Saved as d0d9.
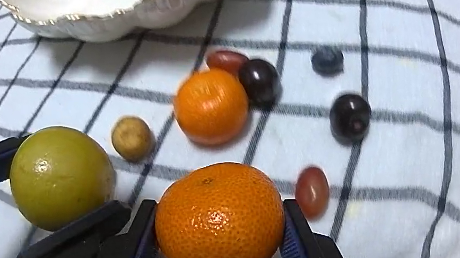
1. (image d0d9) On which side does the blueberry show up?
Right.
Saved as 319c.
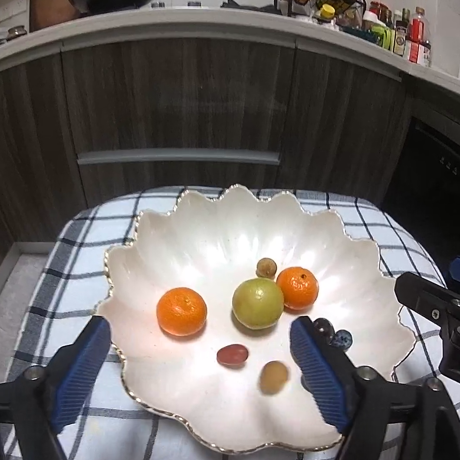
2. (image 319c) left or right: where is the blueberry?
Right.
